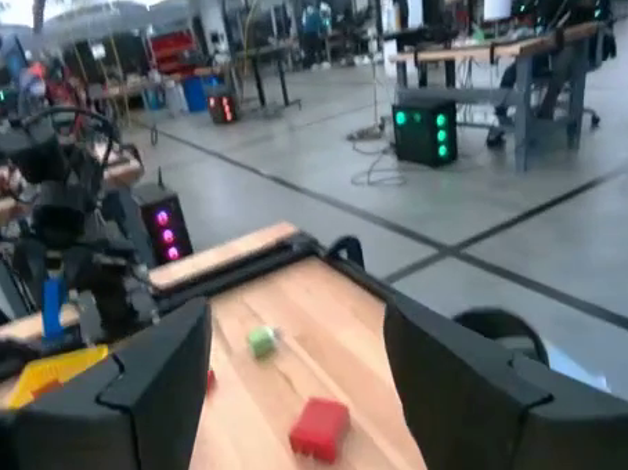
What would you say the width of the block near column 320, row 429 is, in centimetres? 4.7cm.
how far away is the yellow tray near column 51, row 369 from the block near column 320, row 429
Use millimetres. 375mm.
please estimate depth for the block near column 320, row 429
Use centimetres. 45.2cm.
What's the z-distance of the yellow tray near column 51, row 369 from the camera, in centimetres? 60.4cm.
